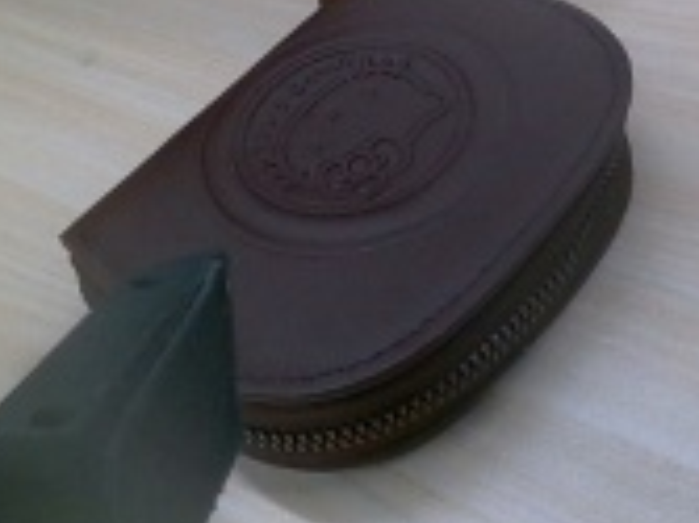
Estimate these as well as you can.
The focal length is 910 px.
1. Could you tell me how far apart the brown zipped pouch located at (382, 198) and the spot at (232, 43) really are? No need to be exact.
~4 in.
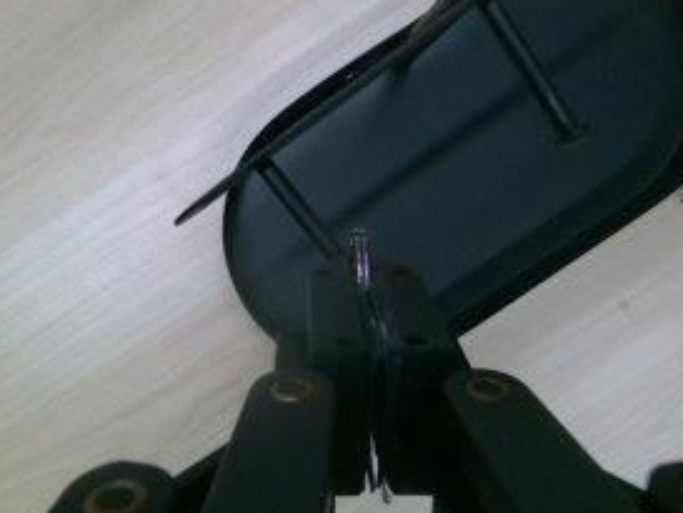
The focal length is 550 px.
2. Could you tell me how far apart the end peg located at (291, 206) and the tray located at (579, 43) really are? No need to be exact.
~7 in.
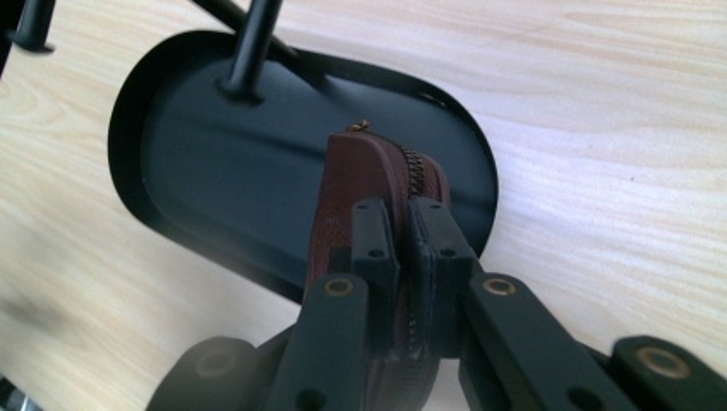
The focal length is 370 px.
3. Could you tell me how far apart the tray located at (198, 161) and the pouch located at (364, 184) really are? No need to be exact.
~8 in.
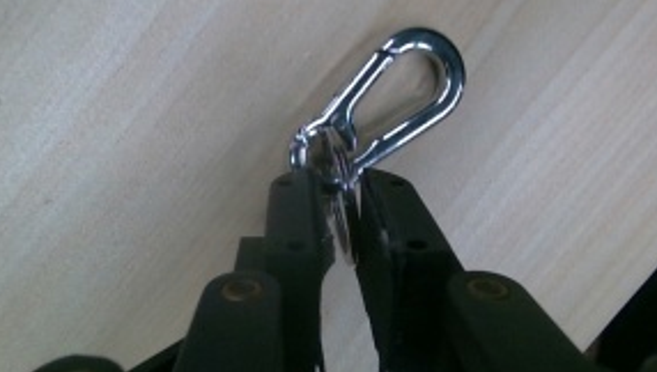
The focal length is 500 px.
4. Could you tell me how far apart the spot at (51, 313) and the spot at (299, 196) really are? No need to be exact.
~3 in.
